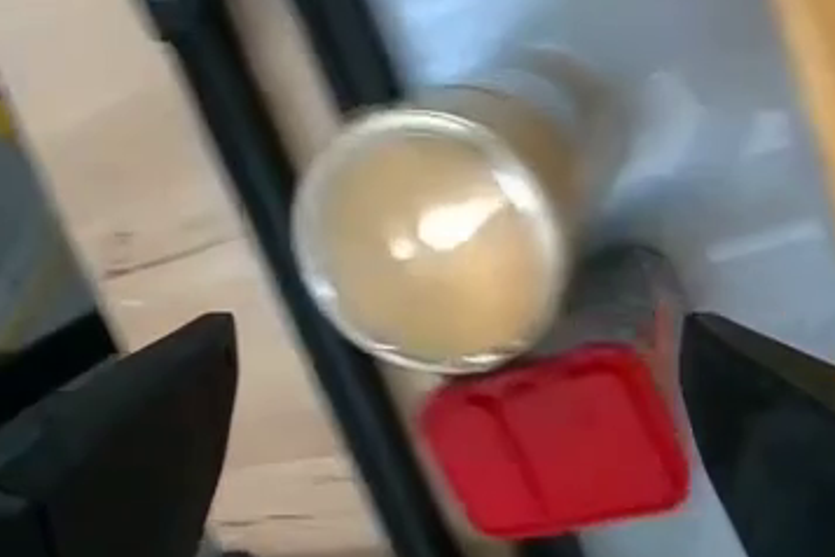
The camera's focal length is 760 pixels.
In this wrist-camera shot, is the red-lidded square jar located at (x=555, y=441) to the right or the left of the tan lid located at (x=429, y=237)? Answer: right
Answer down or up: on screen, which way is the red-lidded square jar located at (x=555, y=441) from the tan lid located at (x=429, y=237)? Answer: down
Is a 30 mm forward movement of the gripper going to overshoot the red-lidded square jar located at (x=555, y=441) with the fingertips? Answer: nope
